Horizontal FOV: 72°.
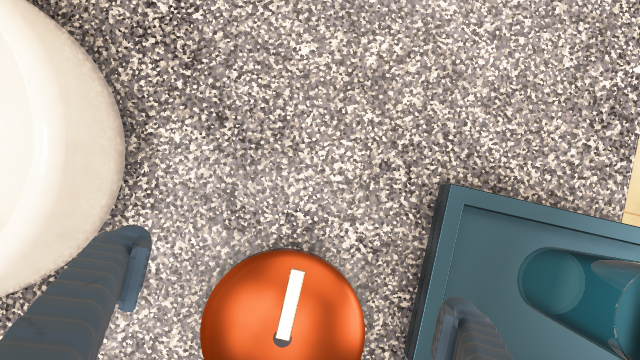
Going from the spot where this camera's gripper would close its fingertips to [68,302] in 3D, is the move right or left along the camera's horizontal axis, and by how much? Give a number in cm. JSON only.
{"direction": "left", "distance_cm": 6.5}

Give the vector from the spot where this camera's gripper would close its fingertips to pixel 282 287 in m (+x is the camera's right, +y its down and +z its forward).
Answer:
(-0.022, 0.037, 0.175)

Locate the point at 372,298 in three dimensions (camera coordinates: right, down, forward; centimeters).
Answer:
(6.1, 13.7, 50.4)

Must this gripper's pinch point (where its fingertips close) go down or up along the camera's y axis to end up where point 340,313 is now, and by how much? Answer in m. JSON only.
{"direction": "down", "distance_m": 0.066}

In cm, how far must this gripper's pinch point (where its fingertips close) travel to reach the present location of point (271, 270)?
18.3

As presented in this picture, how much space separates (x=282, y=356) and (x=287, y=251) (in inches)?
4.31

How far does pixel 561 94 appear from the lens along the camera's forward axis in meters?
0.518

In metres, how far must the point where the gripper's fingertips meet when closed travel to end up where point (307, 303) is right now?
0.182

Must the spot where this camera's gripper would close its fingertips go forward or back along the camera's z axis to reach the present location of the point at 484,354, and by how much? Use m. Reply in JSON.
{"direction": "back", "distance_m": 0.093}

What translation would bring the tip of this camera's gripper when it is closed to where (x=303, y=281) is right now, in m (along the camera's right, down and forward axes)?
(0.000, 0.032, 0.178)

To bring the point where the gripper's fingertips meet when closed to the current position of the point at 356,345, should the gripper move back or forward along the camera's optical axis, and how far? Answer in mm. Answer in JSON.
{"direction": "forward", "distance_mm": 182}

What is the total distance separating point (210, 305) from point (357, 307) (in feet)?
0.523

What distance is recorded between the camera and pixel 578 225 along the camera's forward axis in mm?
477

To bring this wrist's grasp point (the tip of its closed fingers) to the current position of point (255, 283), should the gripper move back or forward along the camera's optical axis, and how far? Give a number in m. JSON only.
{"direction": "forward", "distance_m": 0.176}

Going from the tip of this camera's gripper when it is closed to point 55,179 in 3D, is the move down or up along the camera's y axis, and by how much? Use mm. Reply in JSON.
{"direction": "up", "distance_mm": 78}

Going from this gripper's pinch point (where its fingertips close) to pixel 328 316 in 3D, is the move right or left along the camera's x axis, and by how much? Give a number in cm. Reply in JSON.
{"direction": "right", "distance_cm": 2.7}

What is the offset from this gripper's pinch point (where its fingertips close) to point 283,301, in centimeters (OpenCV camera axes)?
(-2.0, 4.9, 16.3)

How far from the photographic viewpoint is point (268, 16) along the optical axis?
50.7cm

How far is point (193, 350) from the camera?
19.51 inches

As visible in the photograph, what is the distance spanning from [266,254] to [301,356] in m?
0.113
